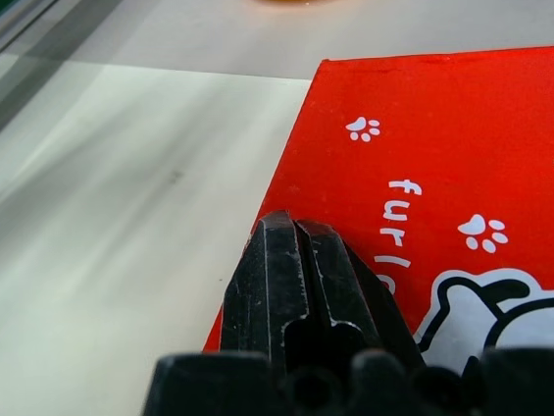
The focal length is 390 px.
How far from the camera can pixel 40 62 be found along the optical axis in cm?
47.8

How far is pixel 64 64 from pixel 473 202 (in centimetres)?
49.5

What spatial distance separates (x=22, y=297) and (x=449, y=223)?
0.851 ft

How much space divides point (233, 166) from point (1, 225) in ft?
0.66

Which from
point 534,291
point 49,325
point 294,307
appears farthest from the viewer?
point 49,325

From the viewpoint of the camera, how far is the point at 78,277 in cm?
24.0

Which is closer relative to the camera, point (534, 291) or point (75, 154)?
point (534, 291)

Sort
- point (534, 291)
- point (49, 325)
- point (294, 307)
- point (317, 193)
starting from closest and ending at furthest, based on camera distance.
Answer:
point (294, 307) < point (534, 291) < point (317, 193) < point (49, 325)

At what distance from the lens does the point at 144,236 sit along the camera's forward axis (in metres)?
0.24

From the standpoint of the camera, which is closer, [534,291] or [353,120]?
[534,291]

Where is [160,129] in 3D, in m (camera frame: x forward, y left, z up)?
(0.314, 0.096, 0.065)

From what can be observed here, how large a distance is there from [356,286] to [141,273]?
0.19 metres

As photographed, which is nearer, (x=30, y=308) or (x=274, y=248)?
(x=274, y=248)

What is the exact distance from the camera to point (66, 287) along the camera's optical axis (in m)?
0.24

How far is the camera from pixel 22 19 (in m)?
0.39

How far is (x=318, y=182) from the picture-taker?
0.13m

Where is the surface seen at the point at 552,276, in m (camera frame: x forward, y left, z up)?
(0.095, -0.067, -0.017)

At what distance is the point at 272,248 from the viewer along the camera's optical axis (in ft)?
0.25

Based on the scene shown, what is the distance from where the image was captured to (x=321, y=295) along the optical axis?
2.64 inches

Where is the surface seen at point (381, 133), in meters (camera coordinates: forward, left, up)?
(0.135, -0.036, 0.026)

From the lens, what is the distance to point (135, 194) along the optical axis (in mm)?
273

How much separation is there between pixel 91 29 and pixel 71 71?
0.269 feet

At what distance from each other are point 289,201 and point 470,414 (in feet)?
0.29
